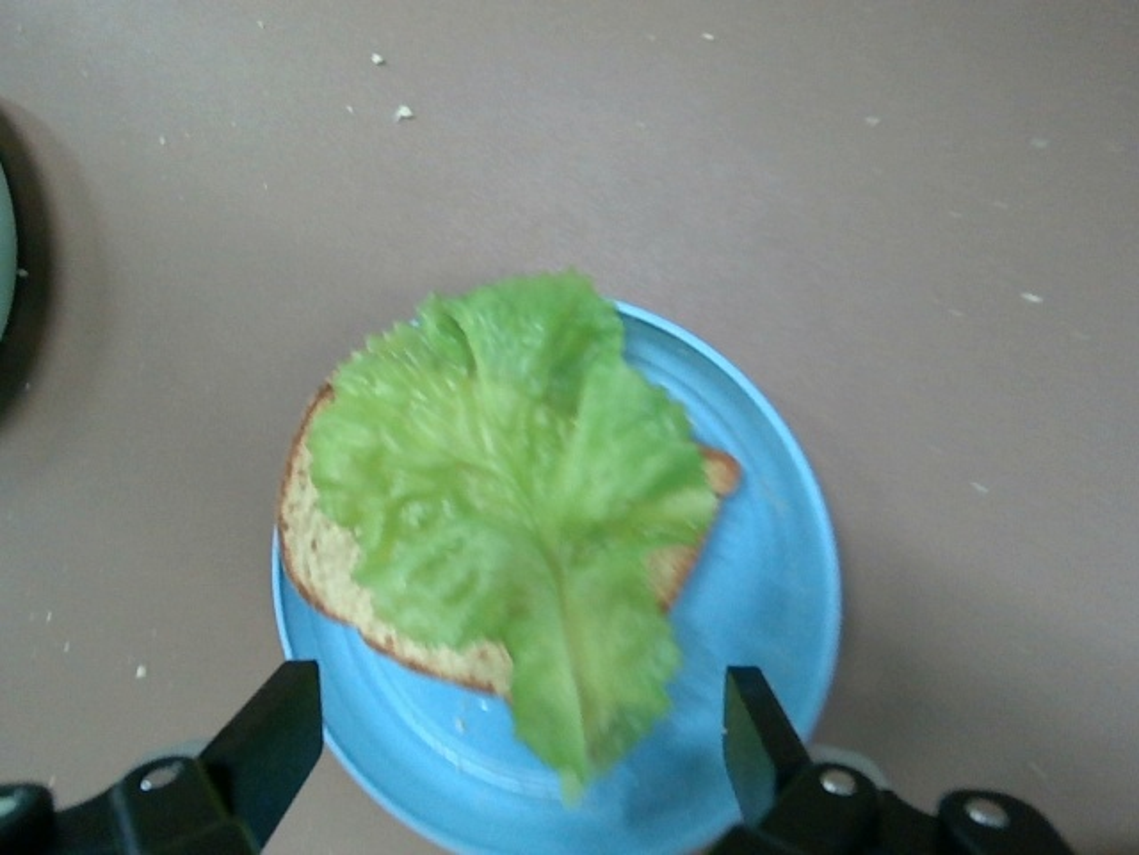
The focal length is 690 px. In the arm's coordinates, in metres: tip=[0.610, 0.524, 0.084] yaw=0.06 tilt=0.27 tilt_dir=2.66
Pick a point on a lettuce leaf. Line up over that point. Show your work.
Lettuce leaf: at (508, 472)
Where the gripper would land: (572, 630)
Error right in the picture ≈ -0.018 m
Error up in the picture ≈ 0.048 m
Picture right, in the arm's axes = (cos(yaw), sin(yaw)) = (cos(0.06), sin(0.06)) = (0.998, 0.060)
Picture up, in the arm's axes = (-sin(yaw), cos(yaw)) = (-0.060, 0.998)
Move = error right × picture right + error up × picture up = -0.018 × (0.998, 0.060) + 0.048 × (-0.060, 0.998) = (-0.021, 0.047) m
Target = tip + move = (0.610, 0.524) + (-0.021, 0.047) = (0.589, 0.571) m
Length of the move = √((-0.021)² + 0.047²) = 0.051 m
Already lined up (within 0.02 m)? 0.051 ≥ 0.02, so no
